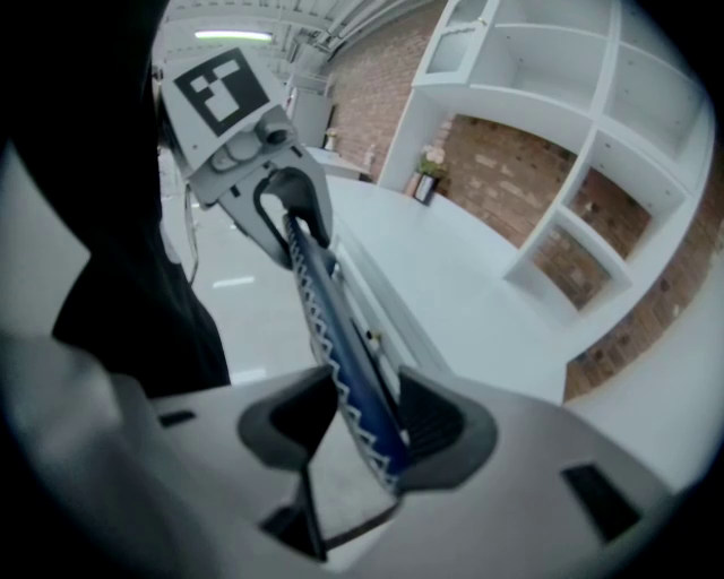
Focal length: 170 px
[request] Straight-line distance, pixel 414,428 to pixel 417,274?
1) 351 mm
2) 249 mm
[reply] 2)
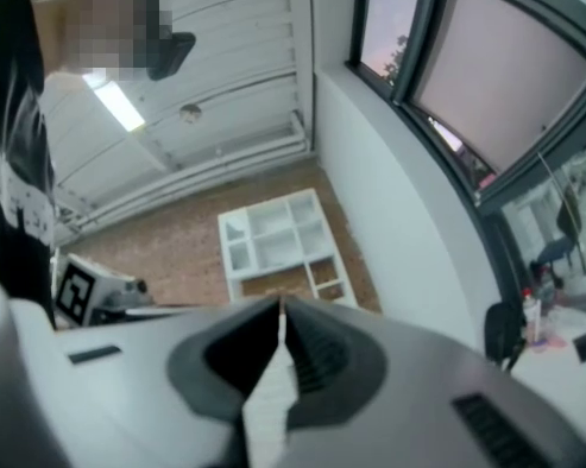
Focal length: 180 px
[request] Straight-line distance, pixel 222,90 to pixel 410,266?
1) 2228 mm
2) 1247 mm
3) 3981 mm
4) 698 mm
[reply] 1)
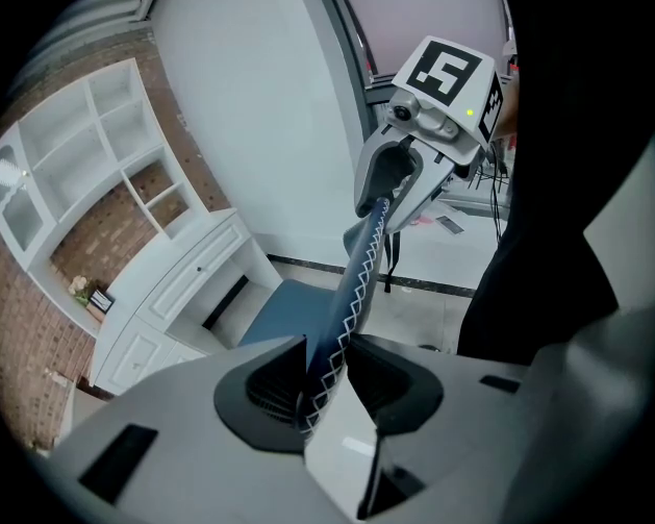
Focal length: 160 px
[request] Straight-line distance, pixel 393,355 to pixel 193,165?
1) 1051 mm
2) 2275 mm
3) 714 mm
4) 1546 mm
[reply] 4)
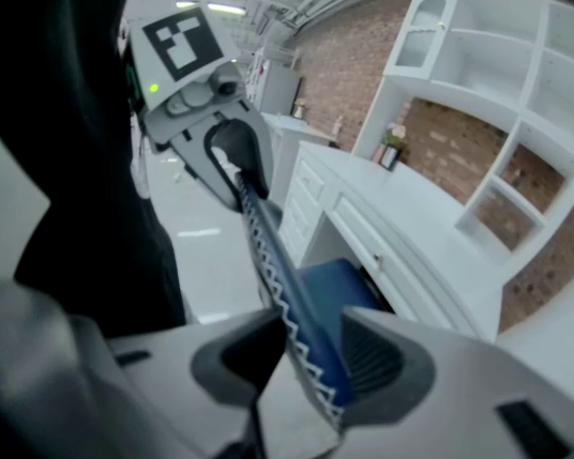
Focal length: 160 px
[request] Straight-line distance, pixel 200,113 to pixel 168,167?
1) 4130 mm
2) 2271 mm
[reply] 2)
